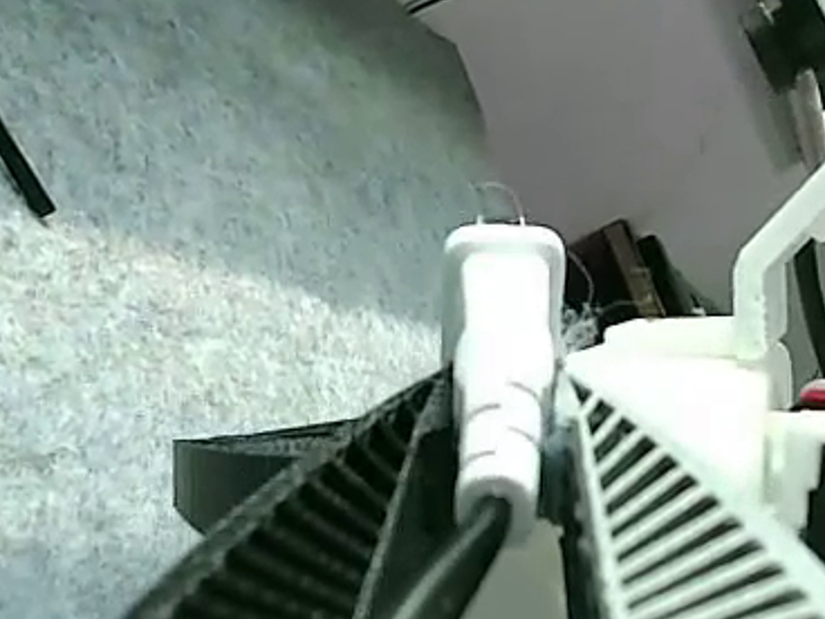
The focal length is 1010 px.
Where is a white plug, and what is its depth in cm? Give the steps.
Pixel: (503, 308)
Edge pixels: (453, 387), (552, 387)
Apparent size = 552 - 453 = 99 px
Physical size ≈ 1.2 cm
Distance from the camera = focal length * physical size / apparent size = 1010 * 1.2 / 99 = 12.2 cm
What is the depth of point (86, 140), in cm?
27.5
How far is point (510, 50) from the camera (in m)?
0.790
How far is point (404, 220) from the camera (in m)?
0.464
